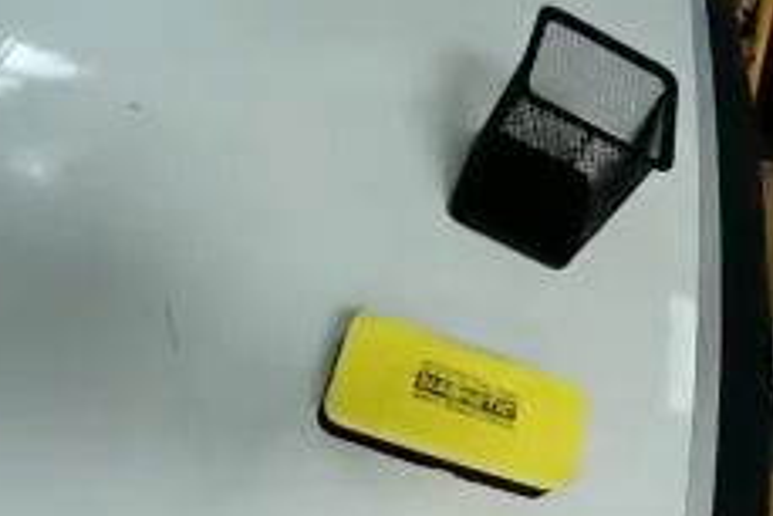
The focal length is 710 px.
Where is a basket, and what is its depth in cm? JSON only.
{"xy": [578, 129], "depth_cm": 29.6}
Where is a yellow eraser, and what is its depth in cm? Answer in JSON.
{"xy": [413, 396], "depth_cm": 28.6}
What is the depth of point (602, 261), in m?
0.39
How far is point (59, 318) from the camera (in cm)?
27.2
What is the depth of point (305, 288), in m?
0.32
